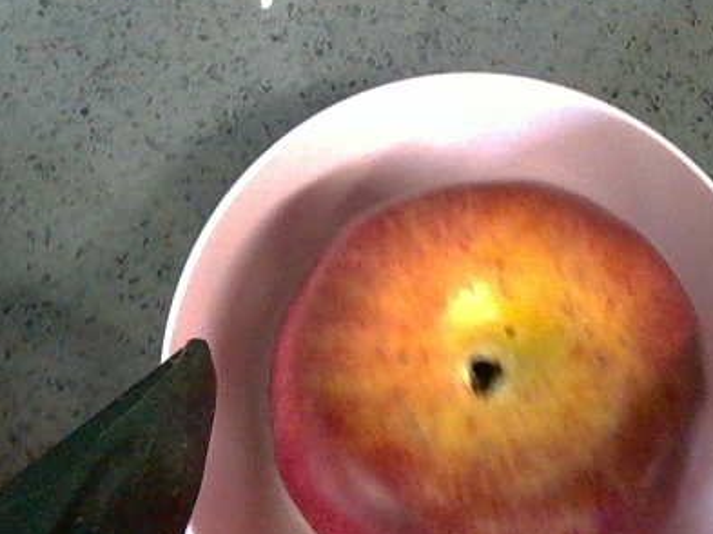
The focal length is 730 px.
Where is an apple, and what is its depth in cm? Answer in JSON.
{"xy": [488, 398], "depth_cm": 10.2}
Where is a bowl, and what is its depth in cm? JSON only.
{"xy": [400, 140], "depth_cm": 15.0}
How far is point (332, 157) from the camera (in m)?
0.143
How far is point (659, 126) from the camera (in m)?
0.200
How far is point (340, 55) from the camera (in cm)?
19.7
